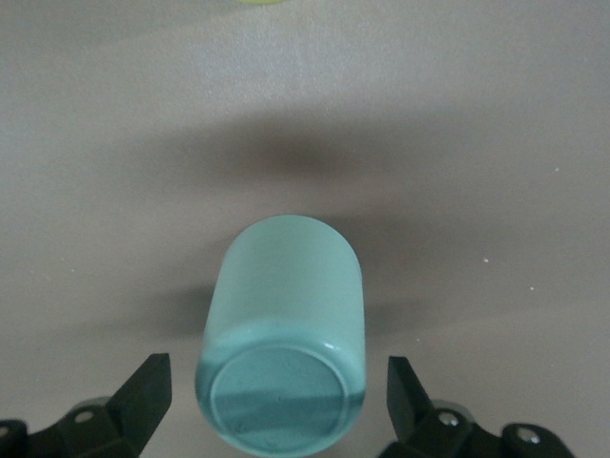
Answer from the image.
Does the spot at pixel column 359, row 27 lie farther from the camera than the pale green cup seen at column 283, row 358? yes
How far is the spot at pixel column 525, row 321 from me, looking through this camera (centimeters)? Roughly 20.3 cm from the viewpoint.
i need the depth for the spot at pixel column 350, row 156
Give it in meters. Estimated at 0.174 m.
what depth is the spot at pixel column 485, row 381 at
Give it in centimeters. The depth is 21.6 cm.
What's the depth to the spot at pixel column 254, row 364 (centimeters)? That's 11.2 cm.
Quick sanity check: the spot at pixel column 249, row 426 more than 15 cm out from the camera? no
